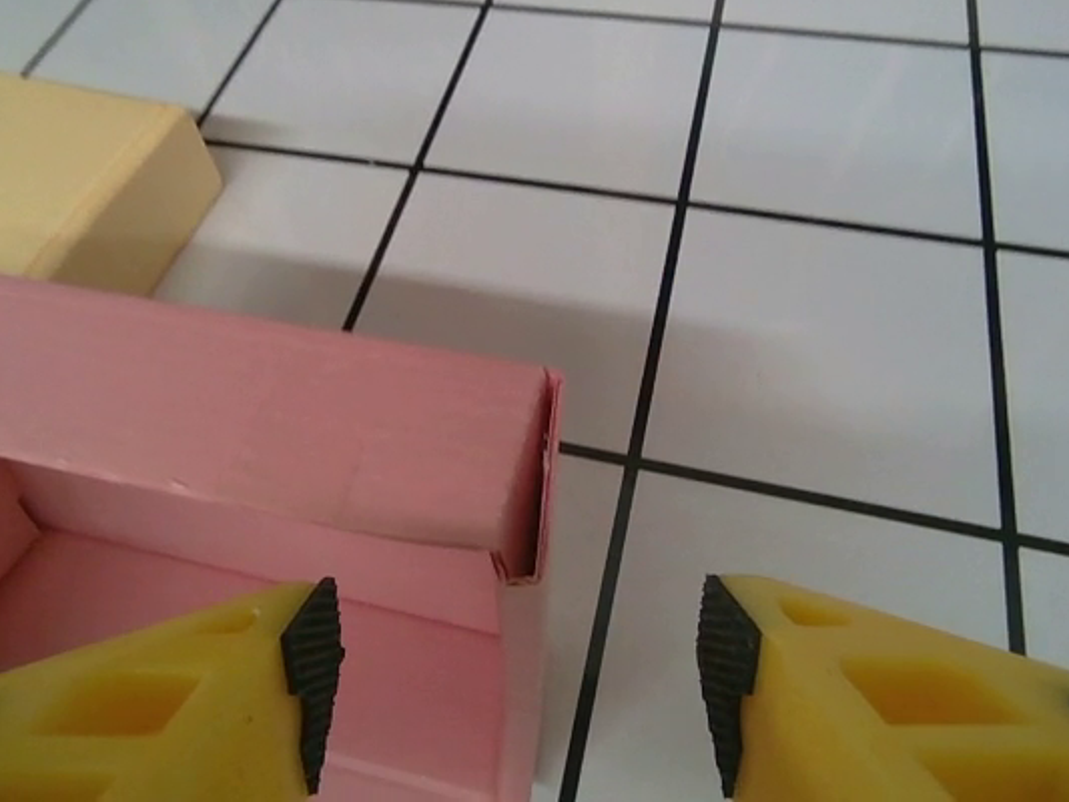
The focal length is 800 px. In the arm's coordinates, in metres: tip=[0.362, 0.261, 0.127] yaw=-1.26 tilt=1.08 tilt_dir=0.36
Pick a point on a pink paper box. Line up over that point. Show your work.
Pink paper box: at (177, 460)
Where the gripper would land: (565, 756)
Gap right in the picture ~ -0.054 m
Gap up in the picture ~ 0.029 m
Picture right, in the arm's axes = (cos(yaw), sin(yaw)) = (cos(-1.26), sin(-1.26)) = (0.306, -0.952)
Picture up, in the arm's axes = (-sin(yaw), cos(yaw)) = (0.952, 0.306)
Move = gap right * picture right + gap up * picture up = -0.054 * (0.306, -0.952) + 0.029 * (0.952, 0.306) = (0.011, 0.060) m
New position = tip + move = (0.362, 0.261) + (0.011, 0.060) = (0.373, 0.321) m
Distance to move = sqrt(0.011**2 + 0.060**2) = 0.061 m
Lined up before the move (within 0.02 m)? 0.061 >= 0.02, so no
